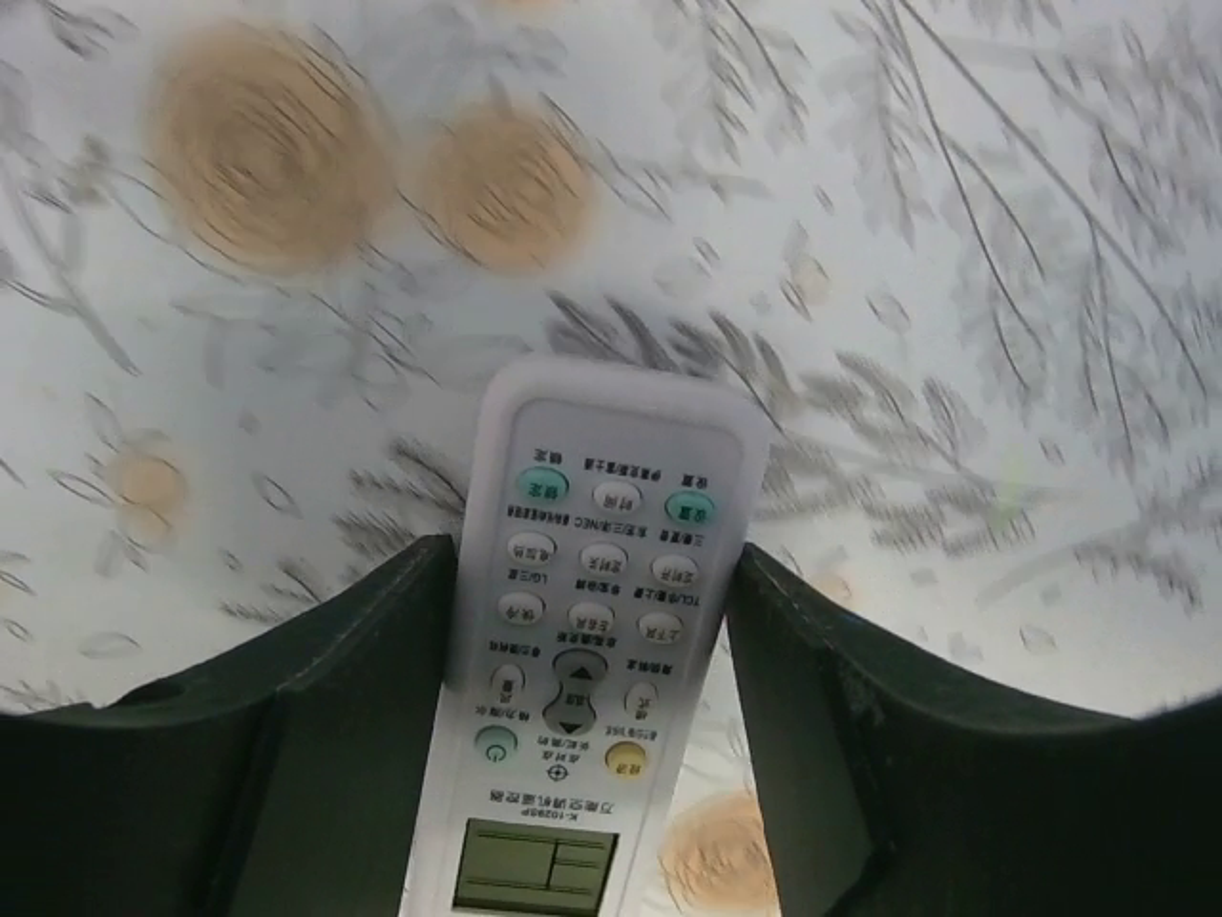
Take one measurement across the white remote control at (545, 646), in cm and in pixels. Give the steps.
Real size ≈ 4.5 cm
Edges: (453, 632), (704, 672)
Size in the image = √((704 - 453)² + (672 - 632)²) = 254 px
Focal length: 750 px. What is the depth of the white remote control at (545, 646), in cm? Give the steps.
Distance = focal length · real size / size in the image = 750 · 4.5 / 254 = 13.3 cm
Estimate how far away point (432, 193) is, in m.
0.129
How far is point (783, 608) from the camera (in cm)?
10.4
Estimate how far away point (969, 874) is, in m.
0.058
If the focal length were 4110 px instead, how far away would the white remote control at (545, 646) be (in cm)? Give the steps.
Distance = focal length · real size / size in the image = 4110 · 4.5 / 254 = 72.8 cm
